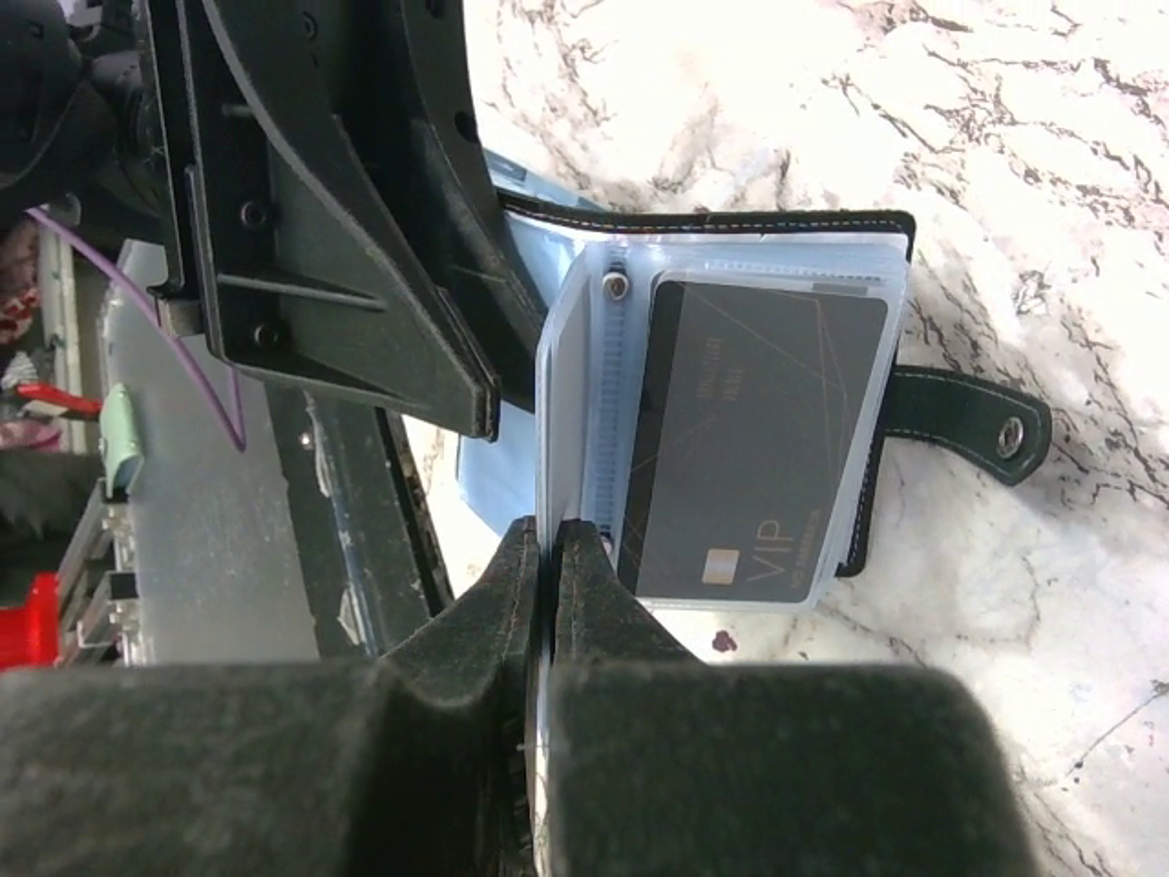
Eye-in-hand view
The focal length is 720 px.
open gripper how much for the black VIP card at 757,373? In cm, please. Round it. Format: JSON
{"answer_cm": 5}
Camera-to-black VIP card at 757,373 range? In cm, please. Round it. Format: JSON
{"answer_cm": 16}
